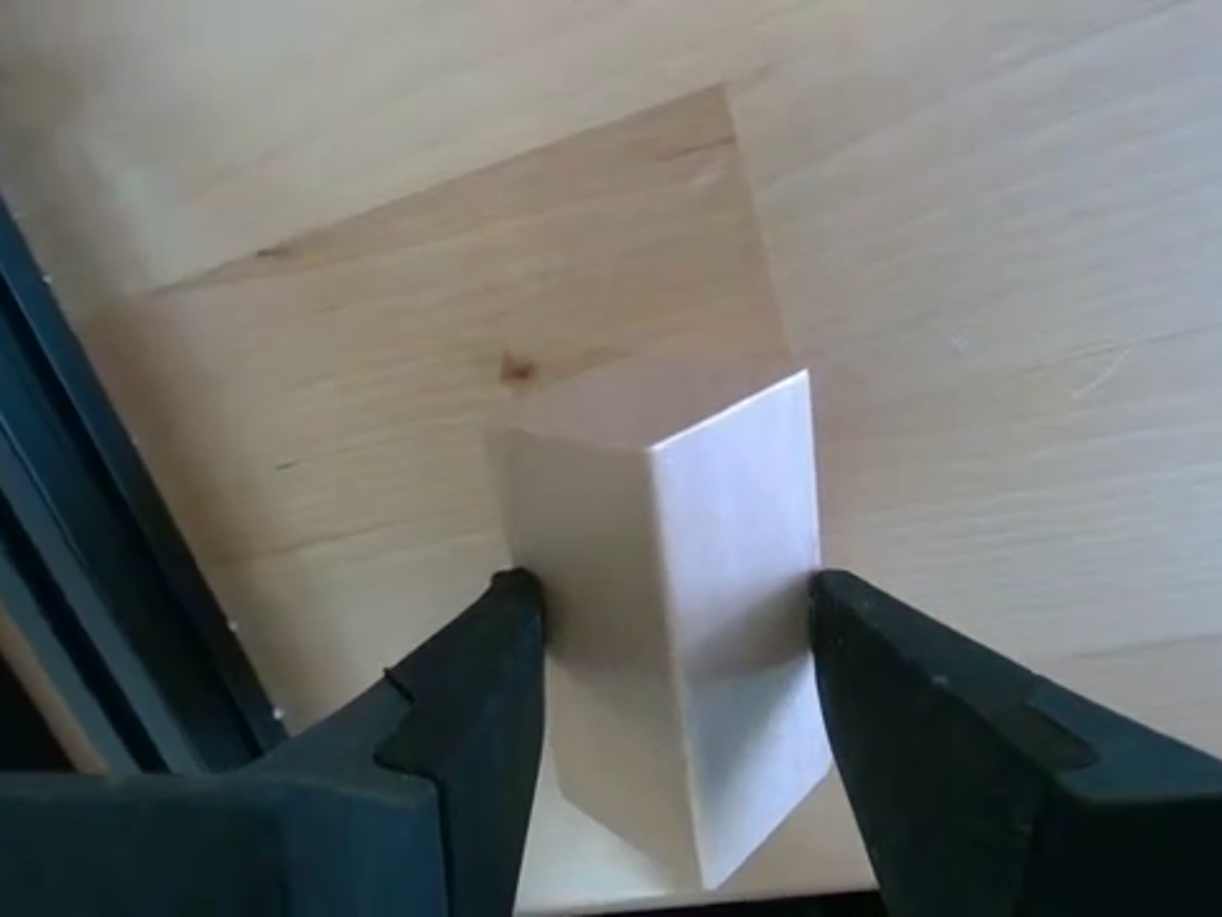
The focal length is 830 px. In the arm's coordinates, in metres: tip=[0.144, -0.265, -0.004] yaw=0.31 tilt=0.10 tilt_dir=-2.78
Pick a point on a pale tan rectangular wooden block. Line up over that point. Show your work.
Pale tan rectangular wooden block: at (653, 457)
Spot straight below the gripper: (666, 612)
Error right in the picture ≈ -0.002 m
Error up in the picture ≈ 0.028 m
Picture right, in the arm's axes = (cos(yaw), sin(yaw)) = (cos(0.31), sin(0.31)) = (0.952, 0.305)
Picture up, in the arm's axes = (-sin(yaw), cos(yaw)) = (-0.305, 0.952)
Move = error right × picture right + error up × picture up = -0.002 × (0.952, 0.305) + 0.028 × (-0.305, 0.952) = (-0.010, 0.026) m
New position = tip + move = (0.144, -0.265) + (-0.010, 0.026) = (0.134, -0.239) m
Length of the move = √((-0.010)² + 0.026²) = 0.028 m
Lined up before the move (within 0.02 m)? 0.028 ≥ 0.02, so no
